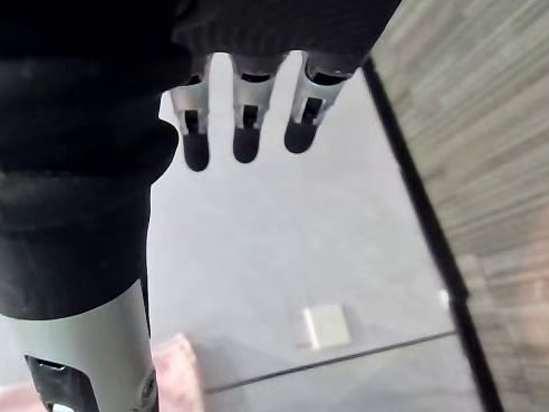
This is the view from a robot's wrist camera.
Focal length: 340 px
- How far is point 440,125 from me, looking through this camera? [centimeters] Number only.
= 90.1
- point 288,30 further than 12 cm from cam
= No.
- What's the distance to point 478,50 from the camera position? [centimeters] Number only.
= 78.6
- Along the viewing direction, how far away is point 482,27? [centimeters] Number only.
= 76.9
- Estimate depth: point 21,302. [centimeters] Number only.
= 5.6
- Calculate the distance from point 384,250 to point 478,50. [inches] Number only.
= 18.9
